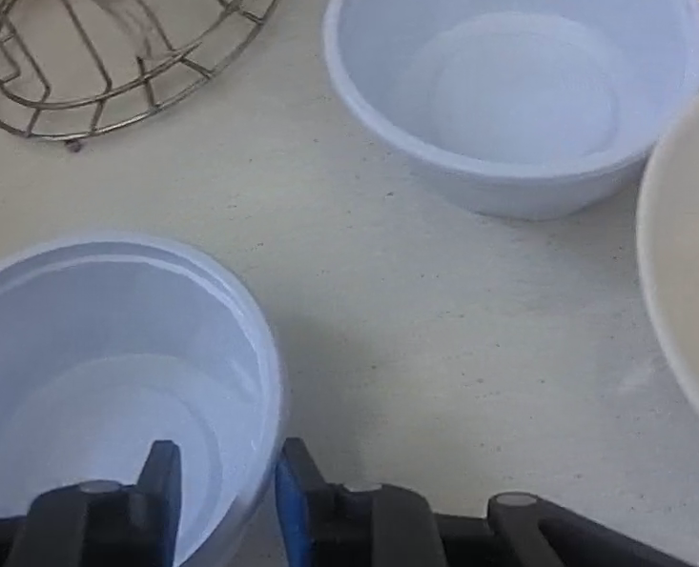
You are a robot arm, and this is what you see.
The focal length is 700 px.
<question>how far away is point (x=630, y=498) from point (x=43, y=131)
Measure in centimetres. No need to be exact.</question>
<answer>27</answer>
<question>What is the distance between the camera and point (x=377, y=391), in centimetres? No need to be exact.</question>
<answer>20</answer>
<question>What's the range from the camera to point (x=630, y=498), in centimetres? No need to be exact.</question>
<answer>18</answer>
